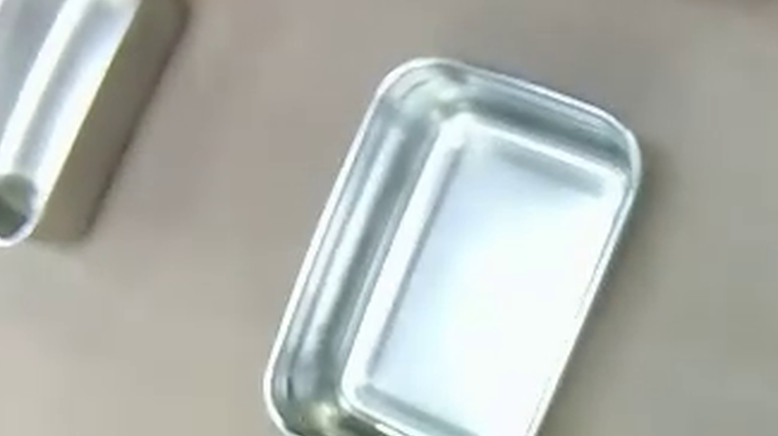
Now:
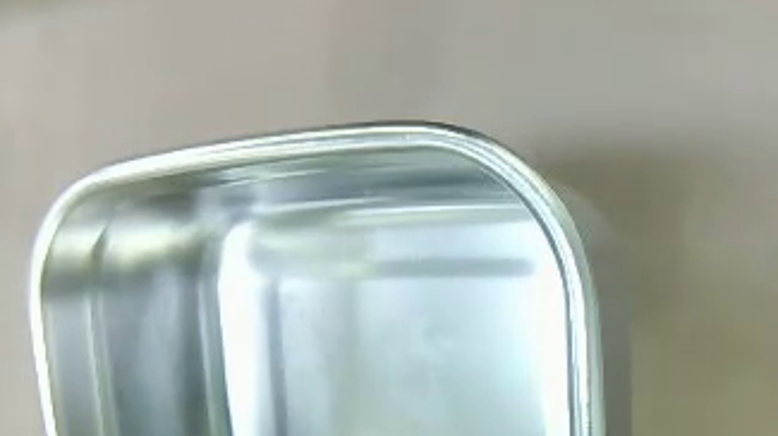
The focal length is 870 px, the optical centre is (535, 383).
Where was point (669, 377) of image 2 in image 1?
[701, 395]
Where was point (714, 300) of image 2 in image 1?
[761, 348]
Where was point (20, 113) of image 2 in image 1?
out of view
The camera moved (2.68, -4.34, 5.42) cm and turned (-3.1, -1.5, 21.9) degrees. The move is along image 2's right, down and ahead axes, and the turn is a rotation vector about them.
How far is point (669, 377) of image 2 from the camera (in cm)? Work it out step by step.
Match in image 1: (701, 395)
Lens distortion: small
Without the rotation = (701, 395) rotated by (3.1, 1.5, -21.9) degrees = (708, 281)
Parallax in y = 281 − 377 = -96 px
Pixels from centre = 281 − 383 = -102 px
Depth = (focal length × move down − pixels from centre × move ahead) / parallax = (870 × (-4.34) − (-102) × 5.42) / (-96) = (-3775.8 − (-552.84)) / (-96) = -3222.96 / (-96) = 33.6 cm
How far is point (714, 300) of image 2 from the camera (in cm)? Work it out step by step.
Match in image 1: (761, 348)
Lens distortion: small
Without the rotation = (761, 348) rotated by (3.1, 1.5, -21.9) degrees = (748, 214)
Parallax in y = 214 − 300 = -86 px
Pixels from centre = 214 − 383 = -169 px
Depth = (focal length × move down − pixels from centre × move ahead) / parallax = (870 × (-4.34) − (-169) × 5.42) / (-86) = (-3775.8 − (-915.98)) / (-86) = -2859.82 / (-86) = 33.3 cm
